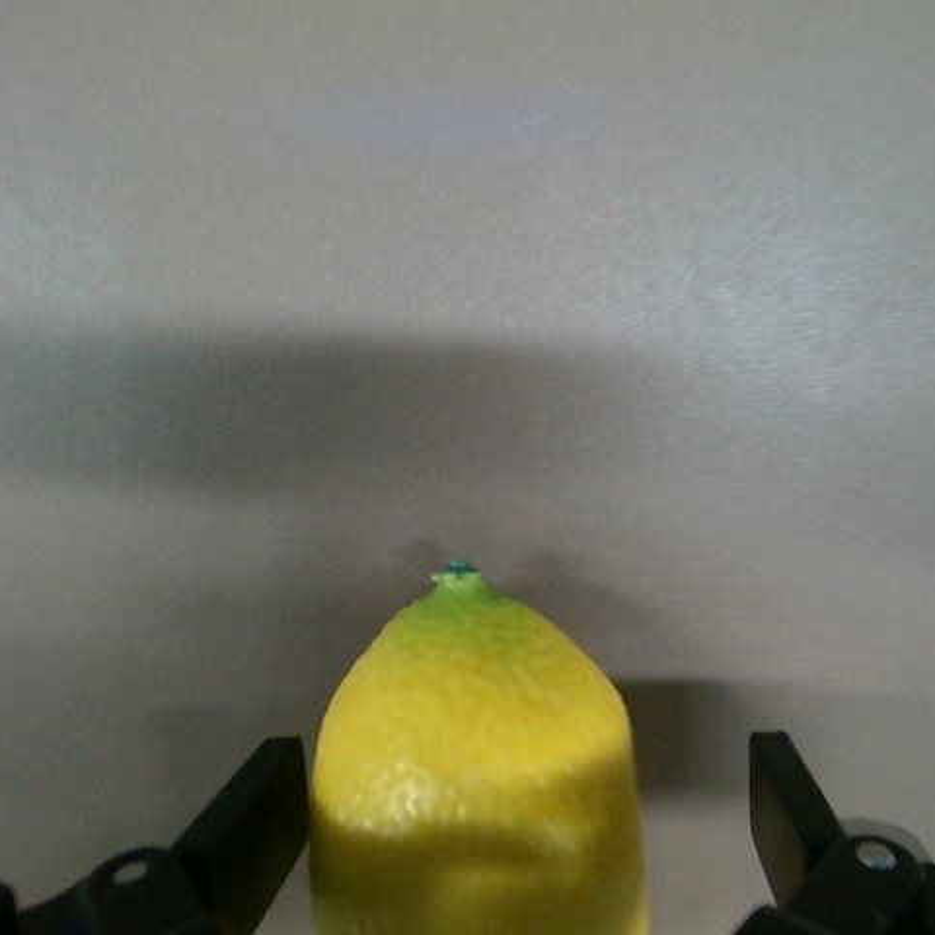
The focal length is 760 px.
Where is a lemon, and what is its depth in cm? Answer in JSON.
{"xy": [478, 803], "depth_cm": 11.3}
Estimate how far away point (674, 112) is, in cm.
15.0
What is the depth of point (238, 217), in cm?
15.0
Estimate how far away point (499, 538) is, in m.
0.161
